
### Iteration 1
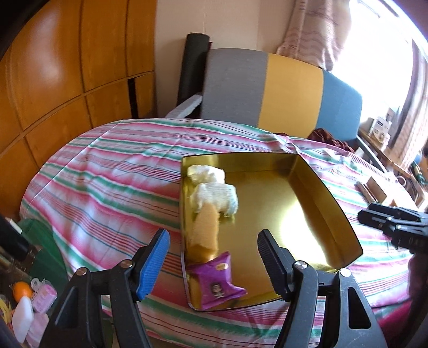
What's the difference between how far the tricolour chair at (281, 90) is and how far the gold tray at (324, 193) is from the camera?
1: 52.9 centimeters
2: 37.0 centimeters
1
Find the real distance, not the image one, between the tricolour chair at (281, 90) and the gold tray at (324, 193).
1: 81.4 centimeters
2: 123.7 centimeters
1
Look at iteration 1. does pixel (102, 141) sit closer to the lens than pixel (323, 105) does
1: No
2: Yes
2

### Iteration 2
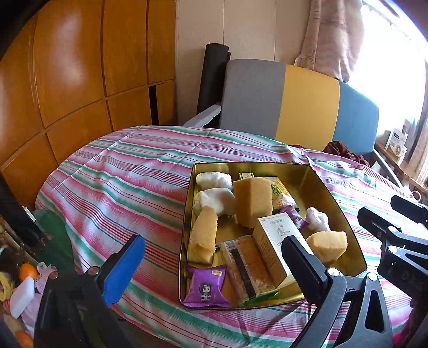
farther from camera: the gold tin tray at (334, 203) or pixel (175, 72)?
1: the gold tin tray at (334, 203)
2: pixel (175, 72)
2
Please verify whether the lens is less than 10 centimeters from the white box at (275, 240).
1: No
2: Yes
1
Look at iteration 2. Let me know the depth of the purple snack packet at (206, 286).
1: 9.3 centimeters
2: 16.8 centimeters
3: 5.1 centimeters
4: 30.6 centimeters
2
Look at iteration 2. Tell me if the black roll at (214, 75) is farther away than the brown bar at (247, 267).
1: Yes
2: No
1
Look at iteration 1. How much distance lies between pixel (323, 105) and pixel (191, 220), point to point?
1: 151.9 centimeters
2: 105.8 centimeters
2
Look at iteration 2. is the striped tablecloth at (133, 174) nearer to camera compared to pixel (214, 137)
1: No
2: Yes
2
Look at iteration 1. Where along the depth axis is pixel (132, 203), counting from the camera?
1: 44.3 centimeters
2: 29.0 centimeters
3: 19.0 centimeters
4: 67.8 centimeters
2
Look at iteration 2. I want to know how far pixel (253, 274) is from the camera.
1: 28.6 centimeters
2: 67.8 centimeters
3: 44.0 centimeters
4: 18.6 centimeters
4
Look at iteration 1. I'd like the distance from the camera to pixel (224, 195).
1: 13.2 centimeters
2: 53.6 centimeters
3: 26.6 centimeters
3
